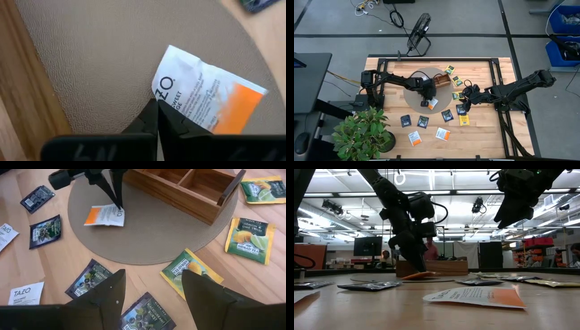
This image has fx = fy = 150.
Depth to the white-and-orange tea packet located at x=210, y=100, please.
It's roughly 4.3 in from the lens.

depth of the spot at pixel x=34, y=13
Around 4.9 in.

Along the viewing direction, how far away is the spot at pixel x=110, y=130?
The spot at pixel x=110, y=130 sits about 4.5 in away.

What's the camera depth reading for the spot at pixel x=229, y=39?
Approximately 5.1 in.

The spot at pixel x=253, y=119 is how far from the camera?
That's 4.8 in.

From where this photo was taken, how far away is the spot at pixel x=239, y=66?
5.0 in from the camera.

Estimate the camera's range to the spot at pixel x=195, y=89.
It's 4.4 in away.

